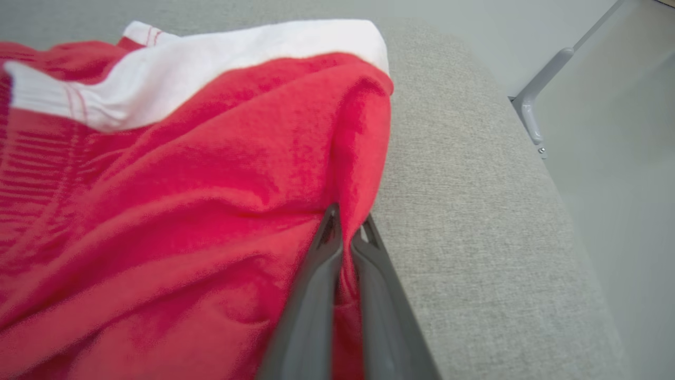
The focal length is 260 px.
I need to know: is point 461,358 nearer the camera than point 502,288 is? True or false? true
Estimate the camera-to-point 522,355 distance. 0.124 m
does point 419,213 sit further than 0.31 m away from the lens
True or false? false
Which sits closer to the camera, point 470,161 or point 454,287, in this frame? point 454,287
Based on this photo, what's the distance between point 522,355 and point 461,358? 0.036 m
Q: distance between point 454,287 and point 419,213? 0.042 m
